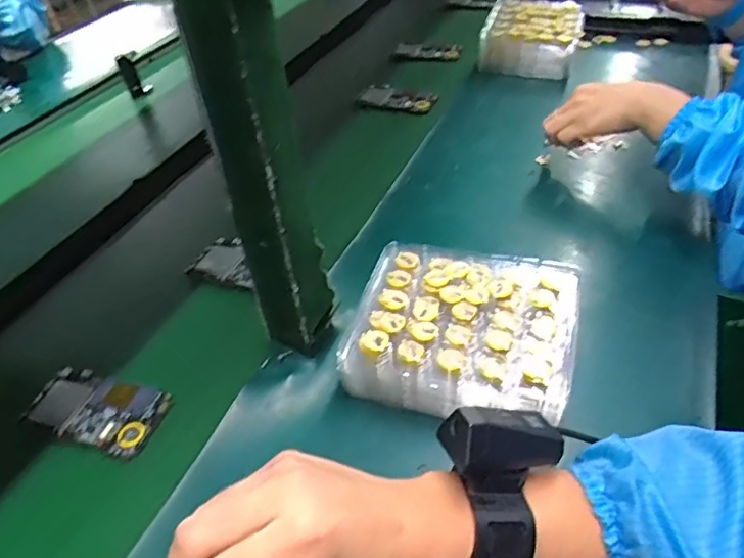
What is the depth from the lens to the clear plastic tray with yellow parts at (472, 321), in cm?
49.2
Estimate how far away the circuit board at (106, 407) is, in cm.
50.2
